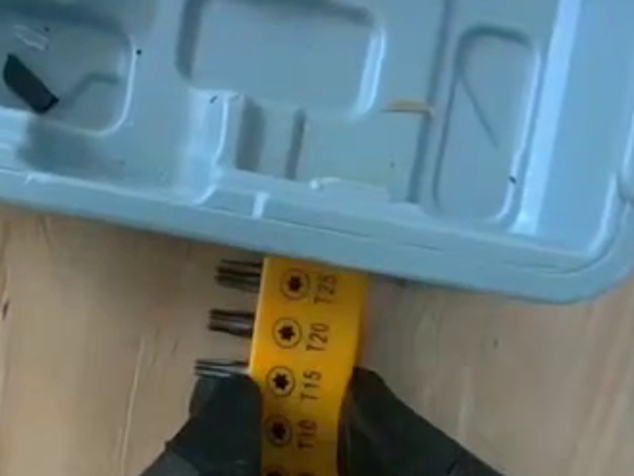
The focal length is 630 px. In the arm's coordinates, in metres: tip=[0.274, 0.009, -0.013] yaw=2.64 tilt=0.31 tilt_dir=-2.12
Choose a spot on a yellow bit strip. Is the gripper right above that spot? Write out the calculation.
Yellow bit strip: pixel (299, 415)
Where the gripper would land: (291, 396)
Error right in the image: about 0.000 m
Error up in the image: about -0.001 m
Image right, in the arm's axes = (cos(yaw), sin(yaw)) = (cos(2.64), sin(2.64)) = (-0.877, 0.481)
Image up, in the arm's axes = (-sin(yaw), cos(yaw)) = (-0.481, -0.877)
Move = error right * image right + error up * image up = 0.000 * (-0.877, 0.481) + (-0.001) * (-0.481, -0.877) = (0.000, 0.001) m
Target = tip + move = (0.274, 0.009) + (0.000, 0.001) = (0.274, 0.010) m
Distance to move = sqrt(0.000^2 + 0.001^2) = 0.001 m
Lined up (within 0.02 m)? 0.001 < 0.02, so yes
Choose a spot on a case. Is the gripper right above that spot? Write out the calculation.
Case: pixel (249, 91)
Where the gripper would land: (291, 396)
Error right in the image: about -0.008 m
Error up in the image: about 0.050 m
Image right, in the arm's axes = (cos(yaw), sin(yaw)) = (cos(2.64), sin(2.64)) = (-0.877, 0.481)
Image up, in the arm's axes = (-sin(yaw), cos(yaw)) = (-0.481, -0.877)
Move = error right * image right + error up * image up = -0.008 * (-0.877, 0.481) + 0.050 * (-0.481, -0.877) = (-0.017, -0.048) m
Target = tip + move = (0.274, 0.009) + (-0.017, -0.048) = (0.257, -0.039) m
Distance to move = sqrt((-0.017)^2 + (-0.048)^2) = 0.051 m
Lined up (within 0.02 m)? 0.051 >= 0.02, so no
